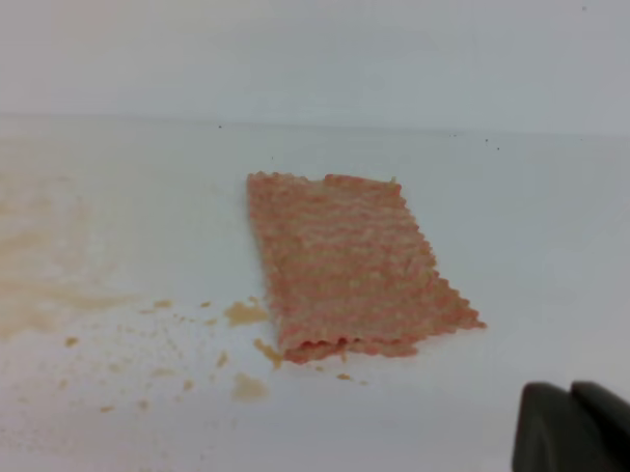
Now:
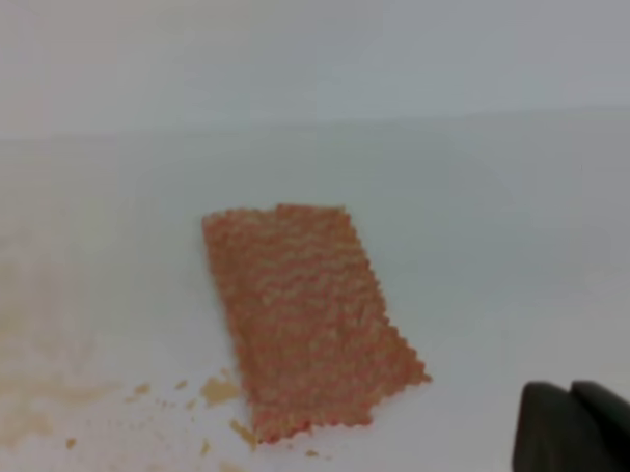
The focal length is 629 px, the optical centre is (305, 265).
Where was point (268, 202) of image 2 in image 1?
[315, 177]
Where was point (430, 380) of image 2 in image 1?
[484, 326]
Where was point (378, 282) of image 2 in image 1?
[427, 242]
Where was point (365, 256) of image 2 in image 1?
[414, 222]
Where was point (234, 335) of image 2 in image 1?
[267, 267]
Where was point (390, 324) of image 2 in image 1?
[440, 276]
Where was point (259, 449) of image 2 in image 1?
[284, 367]
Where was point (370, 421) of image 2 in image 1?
[414, 353]
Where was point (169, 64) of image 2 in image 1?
[235, 53]
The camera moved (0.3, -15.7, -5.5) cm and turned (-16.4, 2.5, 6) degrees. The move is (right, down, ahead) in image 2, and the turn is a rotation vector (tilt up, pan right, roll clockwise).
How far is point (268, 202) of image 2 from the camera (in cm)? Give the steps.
Same point in image 1: (315, 177)
Lens distortion: small
With the camera's turn undone = (315, 177) rotated by (16.4, -2.5, -6) degrees = (267, -19)
Shift in y = -19 - 202 = -221 px
Pixels from centre = -19 - 265 = -284 px
Depth = (focal length × move down - pixels from centre × move ahead) / shift = (629 × (-15.7) - (-284) × (-5.5)) / (-221) = (-9875.3 - 1562) / (-221) = -11437.3 / (-221) = 51.8 cm
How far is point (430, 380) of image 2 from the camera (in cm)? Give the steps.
Same point in image 1: (484, 326)
Lens distortion: small
With the camera's turn undone = (484, 326) rotated by (16.4, -2.5, -6) degrees = (453, 127)
Shift in y = 127 - 380 = -253 px
Pixels from centre = 127 - 265 = -138 px
Depth = (focal length × move down - pixels from centre × move ahead) / shift = (629 × (-15.7) - (-138) × (-5.5)) / (-253) = (-9875.3 - 759) / (-253) = -10634.3 / (-253) = 42.0 cm
